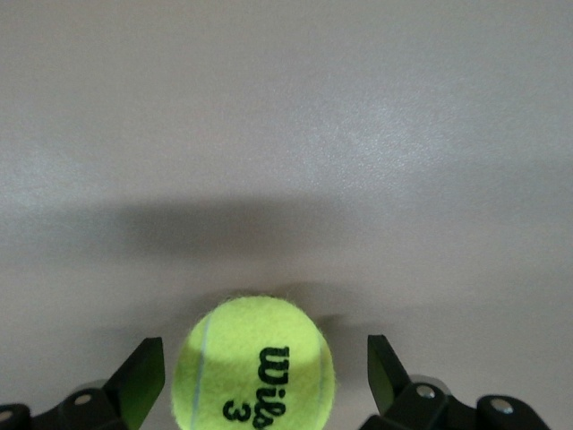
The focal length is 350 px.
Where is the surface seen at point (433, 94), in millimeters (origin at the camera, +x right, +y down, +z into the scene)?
(70, -59, 167)

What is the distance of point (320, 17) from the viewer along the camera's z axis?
16.4 cm

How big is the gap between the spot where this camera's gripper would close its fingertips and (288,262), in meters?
0.04

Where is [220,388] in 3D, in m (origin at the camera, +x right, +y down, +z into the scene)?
(-0.024, 0.062, 0.124)

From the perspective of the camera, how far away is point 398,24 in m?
0.16

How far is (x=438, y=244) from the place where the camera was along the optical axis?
17.3cm

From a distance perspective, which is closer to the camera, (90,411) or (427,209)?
(90,411)

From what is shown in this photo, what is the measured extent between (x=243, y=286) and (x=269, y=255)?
0.02m

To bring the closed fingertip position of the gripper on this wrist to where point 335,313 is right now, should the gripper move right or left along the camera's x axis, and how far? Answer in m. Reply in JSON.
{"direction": "right", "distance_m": 0.035}

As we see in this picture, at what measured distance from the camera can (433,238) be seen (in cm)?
17.3

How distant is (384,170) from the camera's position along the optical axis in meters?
0.17

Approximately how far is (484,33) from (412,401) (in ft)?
0.55

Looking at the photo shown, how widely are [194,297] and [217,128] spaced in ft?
0.28

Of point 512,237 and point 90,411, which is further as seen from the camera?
point 512,237

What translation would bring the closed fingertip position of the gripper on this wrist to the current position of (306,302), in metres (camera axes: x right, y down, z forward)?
(0.020, -0.016, 0.012)

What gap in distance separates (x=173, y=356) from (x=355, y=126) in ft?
0.49

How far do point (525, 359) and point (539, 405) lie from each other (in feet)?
0.09

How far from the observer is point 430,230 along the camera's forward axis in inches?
6.79

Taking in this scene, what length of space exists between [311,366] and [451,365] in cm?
9.3

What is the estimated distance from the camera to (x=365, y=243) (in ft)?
0.57

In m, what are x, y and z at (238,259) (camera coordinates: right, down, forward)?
(-0.025, 0.021, 0.174)

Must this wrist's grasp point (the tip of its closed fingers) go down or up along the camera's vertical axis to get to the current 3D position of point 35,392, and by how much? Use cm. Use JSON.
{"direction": "down", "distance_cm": 3.2}

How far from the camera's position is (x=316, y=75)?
0.17m

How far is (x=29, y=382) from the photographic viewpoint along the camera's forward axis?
17.9cm
